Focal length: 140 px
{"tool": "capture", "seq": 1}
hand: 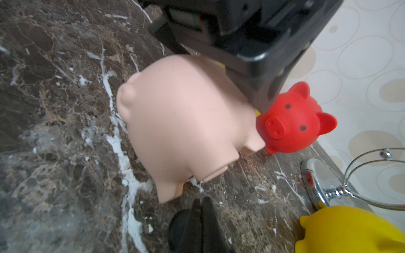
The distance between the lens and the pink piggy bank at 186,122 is 80 millimetres.
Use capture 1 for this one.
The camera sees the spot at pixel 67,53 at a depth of 157 millimetres.
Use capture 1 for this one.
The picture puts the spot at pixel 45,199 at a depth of 96 millimetres.
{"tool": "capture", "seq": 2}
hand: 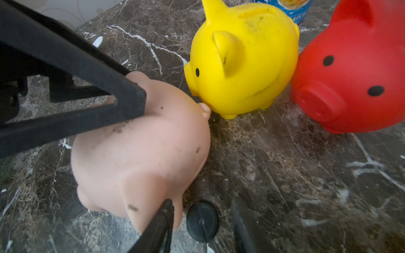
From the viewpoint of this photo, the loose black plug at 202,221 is 149 millimetres away.
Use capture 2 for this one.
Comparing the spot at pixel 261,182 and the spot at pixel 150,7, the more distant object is the spot at pixel 150,7.
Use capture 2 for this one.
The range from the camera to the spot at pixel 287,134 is 175 millimetres.
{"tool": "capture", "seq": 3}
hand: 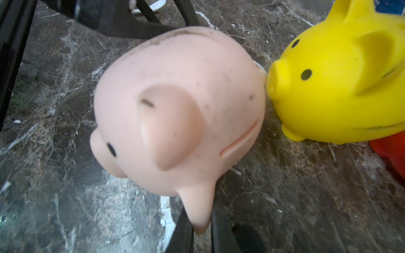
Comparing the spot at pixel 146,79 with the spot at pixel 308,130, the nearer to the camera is the spot at pixel 146,79.
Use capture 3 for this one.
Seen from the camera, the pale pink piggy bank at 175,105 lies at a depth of 59 millimetres.
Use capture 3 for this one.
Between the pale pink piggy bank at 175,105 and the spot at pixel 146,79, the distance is 18 millimetres.
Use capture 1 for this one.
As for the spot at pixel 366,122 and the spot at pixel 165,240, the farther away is the spot at pixel 366,122.
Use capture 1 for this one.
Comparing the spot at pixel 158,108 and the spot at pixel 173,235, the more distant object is the spot at pixel 173,235.
